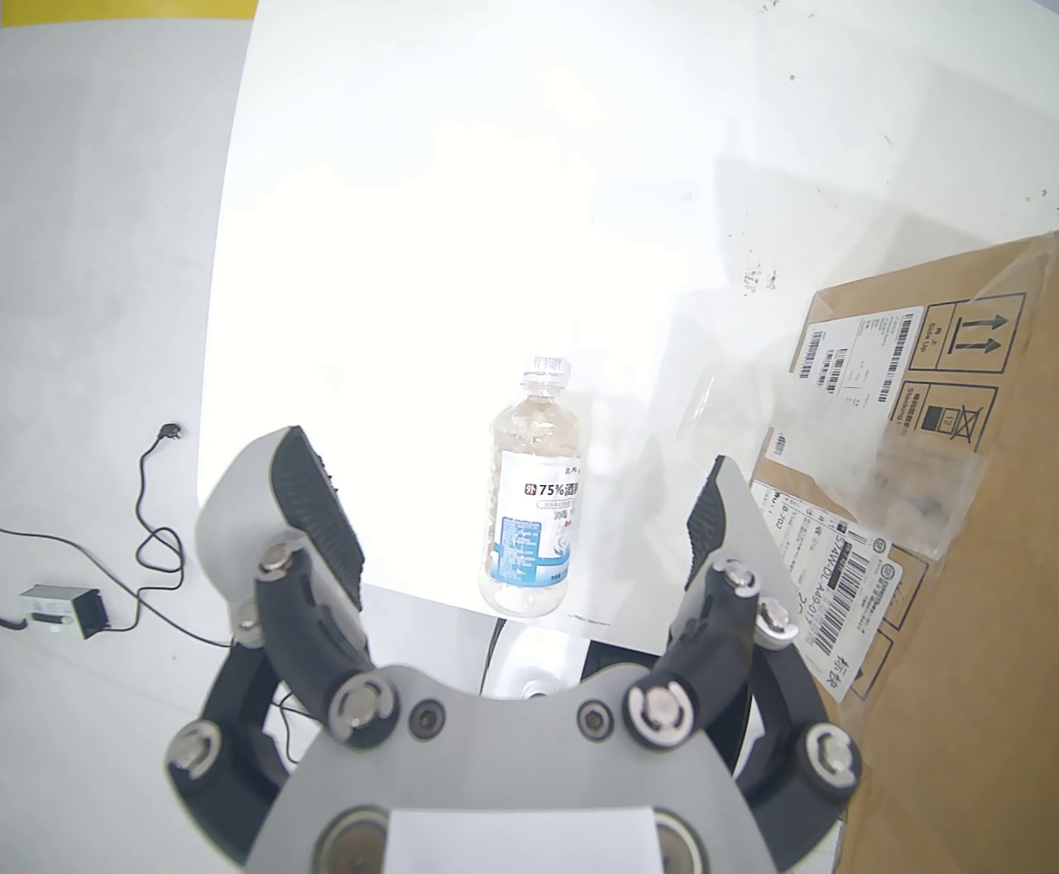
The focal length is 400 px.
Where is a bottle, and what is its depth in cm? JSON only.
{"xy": [534, 477], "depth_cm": 25.4}
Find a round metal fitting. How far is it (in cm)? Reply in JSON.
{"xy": [193, 751], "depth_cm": 6.2}
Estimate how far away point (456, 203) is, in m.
0.286
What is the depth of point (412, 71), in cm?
27.0
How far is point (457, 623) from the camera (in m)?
1.023
